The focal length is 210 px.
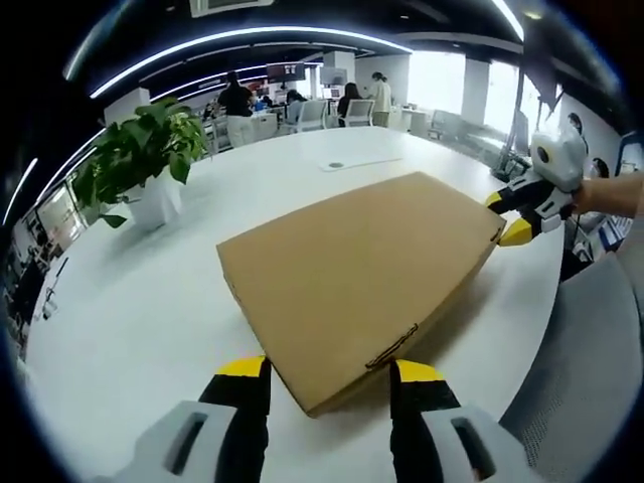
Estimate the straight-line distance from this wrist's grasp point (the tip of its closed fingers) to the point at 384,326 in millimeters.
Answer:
37

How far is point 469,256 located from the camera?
15.2 cm

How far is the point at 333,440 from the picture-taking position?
13.4 centimetres

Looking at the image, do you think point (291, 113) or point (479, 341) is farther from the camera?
point (291, 113)

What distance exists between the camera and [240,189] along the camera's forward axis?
18.27 inches

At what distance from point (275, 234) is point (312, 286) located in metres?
0.062

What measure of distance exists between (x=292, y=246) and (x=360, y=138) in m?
0.860

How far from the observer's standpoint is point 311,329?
11.2 cm

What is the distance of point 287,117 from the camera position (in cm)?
229.2

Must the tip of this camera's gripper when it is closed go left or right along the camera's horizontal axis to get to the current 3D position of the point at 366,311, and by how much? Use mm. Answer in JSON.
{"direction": "right", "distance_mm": 23}

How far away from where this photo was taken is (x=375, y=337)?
0.108m

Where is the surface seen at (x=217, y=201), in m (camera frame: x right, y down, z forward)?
(-0.268, -0.144, 0.432)

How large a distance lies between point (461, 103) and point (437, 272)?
4.941 meters

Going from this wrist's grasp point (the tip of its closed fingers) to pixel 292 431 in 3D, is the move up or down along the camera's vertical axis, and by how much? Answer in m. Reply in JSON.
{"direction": "down", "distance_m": 0.096}

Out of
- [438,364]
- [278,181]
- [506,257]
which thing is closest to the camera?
[438,364]

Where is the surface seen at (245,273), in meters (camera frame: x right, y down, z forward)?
(-0.061, 0.007, 0.141)

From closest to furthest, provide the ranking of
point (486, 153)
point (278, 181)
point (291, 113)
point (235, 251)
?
point (235, 251) < point (278, 181) < point (486, 153) < point (291, 113)

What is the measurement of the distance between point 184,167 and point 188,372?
356mm

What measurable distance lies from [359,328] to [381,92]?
140.34 inches

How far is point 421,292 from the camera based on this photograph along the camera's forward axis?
0.422ft

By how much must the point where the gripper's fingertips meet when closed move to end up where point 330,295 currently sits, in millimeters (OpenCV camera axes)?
(2, -31, 3)

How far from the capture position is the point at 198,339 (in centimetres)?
20.0

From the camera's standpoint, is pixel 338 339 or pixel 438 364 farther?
pixel 438 364

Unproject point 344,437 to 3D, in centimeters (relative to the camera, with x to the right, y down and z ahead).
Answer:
(1.1, 14.9, 13.6)

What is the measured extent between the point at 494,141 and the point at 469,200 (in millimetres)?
2570

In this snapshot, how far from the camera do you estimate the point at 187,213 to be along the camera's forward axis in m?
0.407

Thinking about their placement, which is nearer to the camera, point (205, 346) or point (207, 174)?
point (205, 346)
